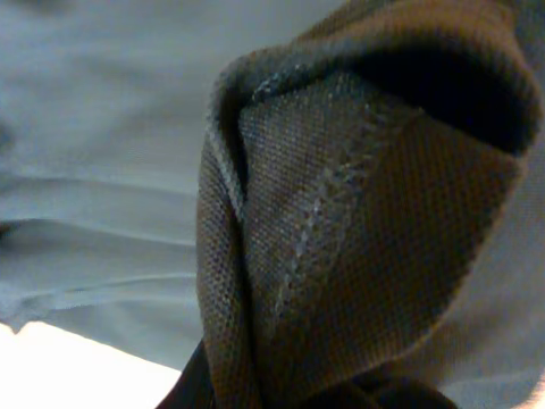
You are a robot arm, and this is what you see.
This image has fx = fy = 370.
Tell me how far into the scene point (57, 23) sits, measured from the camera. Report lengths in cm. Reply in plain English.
Its depth is about 14.6 cm.
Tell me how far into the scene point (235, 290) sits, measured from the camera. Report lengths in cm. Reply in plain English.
Its depth is about 6.7 cm.
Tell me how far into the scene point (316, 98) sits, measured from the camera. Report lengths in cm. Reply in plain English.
Its depth is about 6.6 cm.
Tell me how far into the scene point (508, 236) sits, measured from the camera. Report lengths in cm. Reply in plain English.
Its depth is about 14.4 cm.
